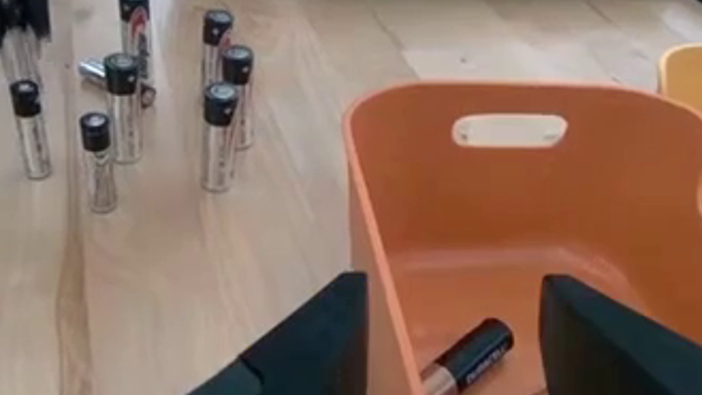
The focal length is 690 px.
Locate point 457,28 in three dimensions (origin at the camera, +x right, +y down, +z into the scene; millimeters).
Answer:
(72, -113, 458)

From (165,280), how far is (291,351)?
198 mm

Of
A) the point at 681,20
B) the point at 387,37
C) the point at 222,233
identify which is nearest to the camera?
the point at 222,233

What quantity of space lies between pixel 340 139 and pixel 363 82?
59 millimetres

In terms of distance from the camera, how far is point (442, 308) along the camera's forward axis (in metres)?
0.265

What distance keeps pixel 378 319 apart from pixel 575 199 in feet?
0.438

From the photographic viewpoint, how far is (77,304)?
0.253 m

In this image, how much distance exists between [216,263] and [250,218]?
0.030 meters

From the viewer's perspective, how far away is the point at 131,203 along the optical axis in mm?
295

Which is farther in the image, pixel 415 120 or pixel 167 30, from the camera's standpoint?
pixel 167 30

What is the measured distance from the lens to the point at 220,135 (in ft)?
0.944

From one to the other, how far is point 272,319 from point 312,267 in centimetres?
3.0

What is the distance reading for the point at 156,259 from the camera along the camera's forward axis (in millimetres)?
273

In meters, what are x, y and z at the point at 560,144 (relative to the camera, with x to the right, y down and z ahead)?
(0.082, -0.021, 0.264)

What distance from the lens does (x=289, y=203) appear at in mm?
306

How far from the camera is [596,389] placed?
0.268 feet

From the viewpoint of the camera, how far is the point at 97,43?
0.388 metres

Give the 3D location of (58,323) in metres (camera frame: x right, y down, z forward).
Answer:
(-0.100, 0.043, 0.245)

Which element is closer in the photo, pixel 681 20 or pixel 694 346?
pixel 694 346

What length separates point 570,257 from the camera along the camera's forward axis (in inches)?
11.45

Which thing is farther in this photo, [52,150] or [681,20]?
[681,20]

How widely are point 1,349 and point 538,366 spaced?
0.185 meters

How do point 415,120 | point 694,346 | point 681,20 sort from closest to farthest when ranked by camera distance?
point 694,346, point 415,120, point 681,20
